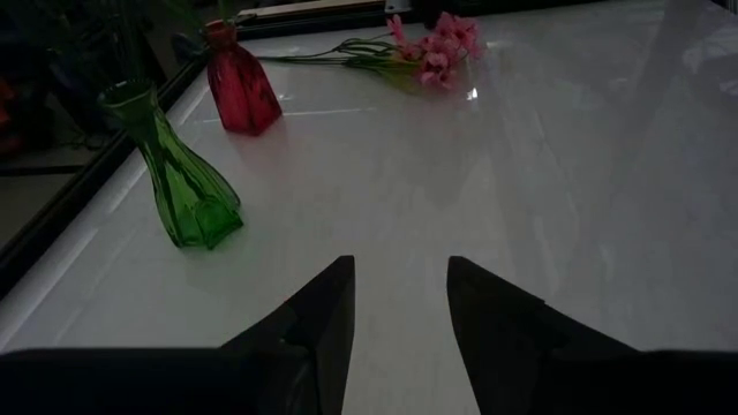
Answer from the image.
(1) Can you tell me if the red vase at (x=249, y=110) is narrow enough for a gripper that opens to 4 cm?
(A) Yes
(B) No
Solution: (B) No
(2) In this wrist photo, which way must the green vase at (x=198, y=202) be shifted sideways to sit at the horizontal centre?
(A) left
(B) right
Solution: (B) right
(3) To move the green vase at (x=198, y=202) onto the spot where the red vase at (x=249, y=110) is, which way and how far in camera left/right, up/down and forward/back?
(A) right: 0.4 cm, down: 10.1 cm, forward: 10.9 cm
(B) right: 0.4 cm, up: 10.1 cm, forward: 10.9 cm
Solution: (B) right: 0.4 cm, up: 10.1 cm, forward: 10.9 cm
